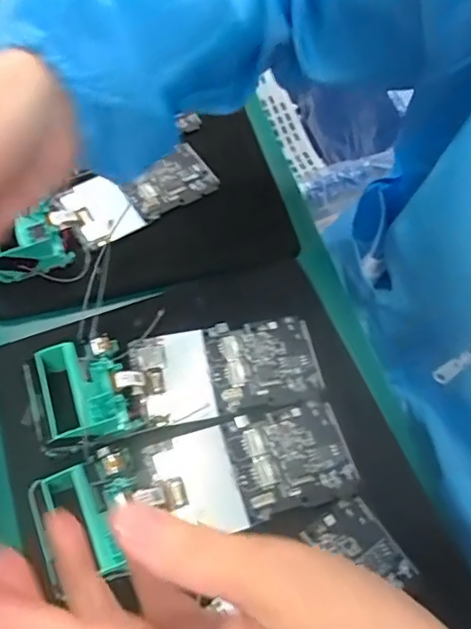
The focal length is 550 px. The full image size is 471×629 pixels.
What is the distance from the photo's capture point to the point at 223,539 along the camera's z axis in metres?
0.18

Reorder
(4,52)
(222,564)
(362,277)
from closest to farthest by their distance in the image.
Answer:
(222,564) < (4,52) < (362,277)

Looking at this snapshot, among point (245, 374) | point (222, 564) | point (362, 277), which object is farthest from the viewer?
point (362, 277)

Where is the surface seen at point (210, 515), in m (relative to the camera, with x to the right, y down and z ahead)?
(-0.016, 0.126, 0.346)

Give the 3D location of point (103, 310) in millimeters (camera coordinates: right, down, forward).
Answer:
(-102, -3, 421)

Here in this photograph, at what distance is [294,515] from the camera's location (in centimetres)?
34.8

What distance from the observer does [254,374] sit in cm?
39.2

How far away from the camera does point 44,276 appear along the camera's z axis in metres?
0.42

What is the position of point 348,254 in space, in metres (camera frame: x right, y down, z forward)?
(0.095, -0.051, 0.463)

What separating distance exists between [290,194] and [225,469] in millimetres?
271

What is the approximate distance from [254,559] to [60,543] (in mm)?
83

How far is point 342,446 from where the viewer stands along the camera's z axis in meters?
0.37

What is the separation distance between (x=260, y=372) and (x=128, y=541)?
22.4 cm

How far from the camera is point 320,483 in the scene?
35.8 cm

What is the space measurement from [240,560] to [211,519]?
17.5 cm

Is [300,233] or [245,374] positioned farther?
[300,233]

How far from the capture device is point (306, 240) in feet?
1.71

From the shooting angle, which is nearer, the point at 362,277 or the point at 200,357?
the point at 200,357

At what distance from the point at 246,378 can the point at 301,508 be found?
9.3 cm

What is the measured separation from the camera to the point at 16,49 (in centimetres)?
22.2

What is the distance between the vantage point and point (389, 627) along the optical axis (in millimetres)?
170

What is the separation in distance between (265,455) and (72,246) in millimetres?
220

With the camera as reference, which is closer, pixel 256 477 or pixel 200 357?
pixel 256 477
